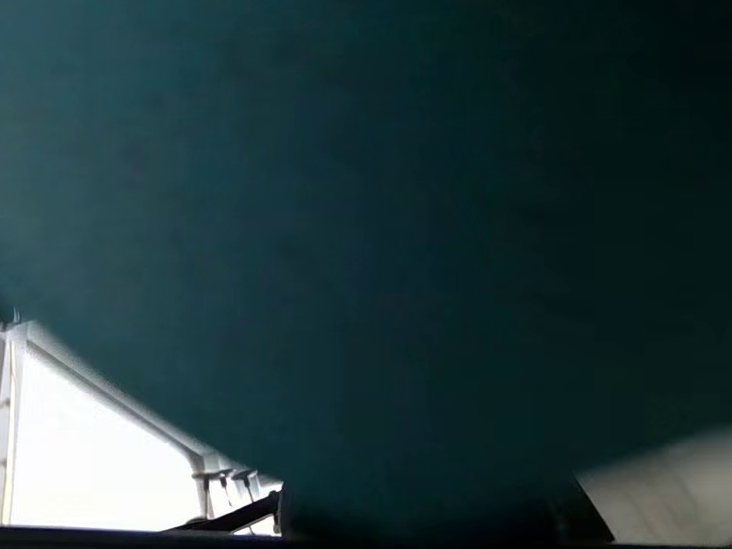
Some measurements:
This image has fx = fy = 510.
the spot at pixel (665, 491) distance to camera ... 9 inches
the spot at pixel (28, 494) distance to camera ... 80 inches
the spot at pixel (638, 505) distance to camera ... 9 inches
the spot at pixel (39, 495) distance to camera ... 82 inches
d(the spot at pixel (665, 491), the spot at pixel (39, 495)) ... 100 inches
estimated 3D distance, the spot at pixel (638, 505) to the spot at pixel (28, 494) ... 99 inches
